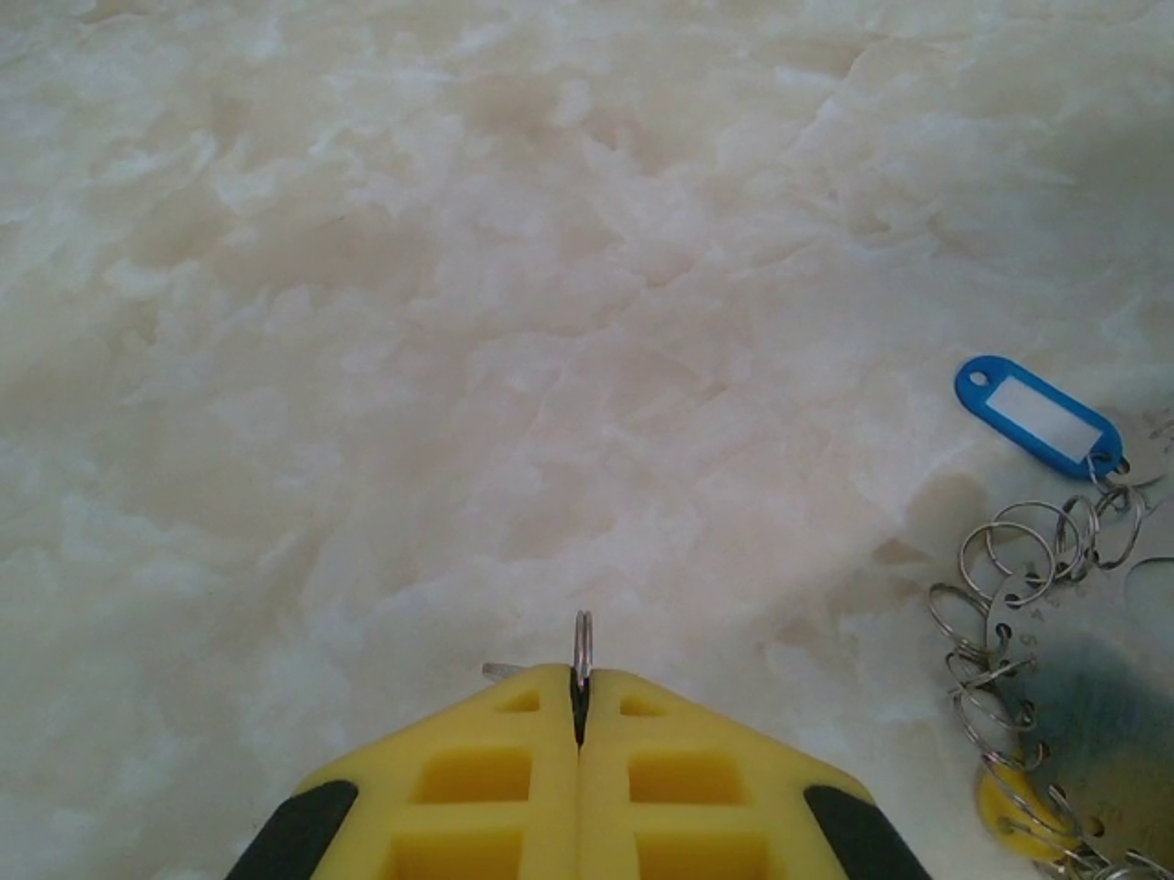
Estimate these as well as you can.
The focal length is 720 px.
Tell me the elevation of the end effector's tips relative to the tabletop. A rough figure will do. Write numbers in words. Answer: One hundred one millimetres.
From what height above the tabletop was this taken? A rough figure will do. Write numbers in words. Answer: Two hundred millimetres.
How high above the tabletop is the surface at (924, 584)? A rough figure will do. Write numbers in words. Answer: Zero millimetres.
